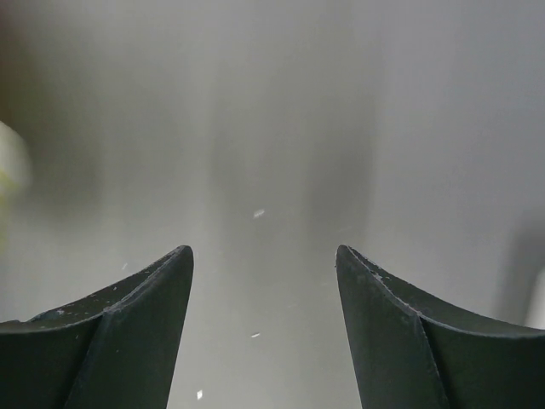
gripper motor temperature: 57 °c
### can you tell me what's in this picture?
two dark gripper fingers reach in from the bottom over a plain grey surface with a few small bright specks, and there are blurry pale shapes at the left and right edges.

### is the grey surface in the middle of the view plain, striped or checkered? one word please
plain

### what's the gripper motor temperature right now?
the gripper motor is at 57 °c.

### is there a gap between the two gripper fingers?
yes, the fingers are apart with a gap between them.

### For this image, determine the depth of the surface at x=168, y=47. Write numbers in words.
twenty-nine centimetres

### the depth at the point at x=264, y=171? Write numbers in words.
twenty-seven centimetres

